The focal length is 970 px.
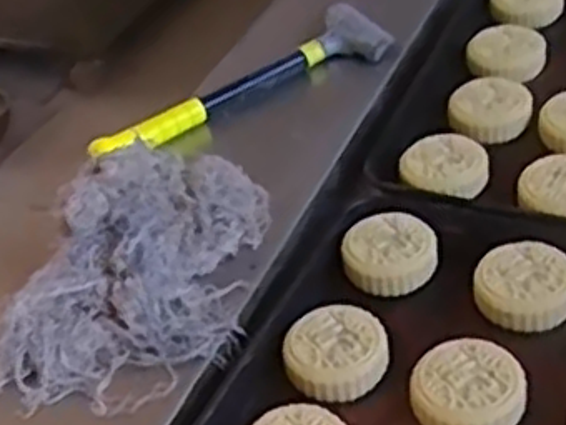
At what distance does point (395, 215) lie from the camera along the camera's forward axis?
771 mm

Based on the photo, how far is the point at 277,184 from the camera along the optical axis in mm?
801

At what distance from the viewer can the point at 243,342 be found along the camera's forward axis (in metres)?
0.688

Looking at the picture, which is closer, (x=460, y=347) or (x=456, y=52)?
(x=460, y=347)

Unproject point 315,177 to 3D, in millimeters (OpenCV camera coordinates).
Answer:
(27, -30, 823)

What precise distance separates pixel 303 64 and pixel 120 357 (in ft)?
1.248

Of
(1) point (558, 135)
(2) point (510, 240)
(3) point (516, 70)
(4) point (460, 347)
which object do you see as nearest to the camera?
(4) point (460, 347)

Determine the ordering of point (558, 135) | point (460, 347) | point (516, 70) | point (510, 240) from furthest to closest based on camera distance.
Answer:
point (516, 70) → point (558, 135) → point (510, 240) → point (460, 347)

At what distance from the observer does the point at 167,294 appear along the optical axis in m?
0.693

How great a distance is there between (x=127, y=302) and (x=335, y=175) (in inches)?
9.05

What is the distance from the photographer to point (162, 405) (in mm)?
643

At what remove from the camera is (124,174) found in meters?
0.743

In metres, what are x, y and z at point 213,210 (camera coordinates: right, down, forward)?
(-0.053, -0.001, 0.738)

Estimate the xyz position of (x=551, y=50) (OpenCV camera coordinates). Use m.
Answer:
(0.266, -0.160, 0.969)

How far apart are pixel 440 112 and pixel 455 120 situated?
1.9 cm

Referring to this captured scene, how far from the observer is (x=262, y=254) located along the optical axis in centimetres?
75.0

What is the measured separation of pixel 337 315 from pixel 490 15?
44.3 centimetres

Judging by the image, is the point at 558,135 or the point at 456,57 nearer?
the point at 558,135

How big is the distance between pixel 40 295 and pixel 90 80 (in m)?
2.020

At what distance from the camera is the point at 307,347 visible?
2.214 ft

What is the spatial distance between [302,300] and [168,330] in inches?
4.05

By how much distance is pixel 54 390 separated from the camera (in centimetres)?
66.4

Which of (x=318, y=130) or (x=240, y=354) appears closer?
(x=240, y=354)
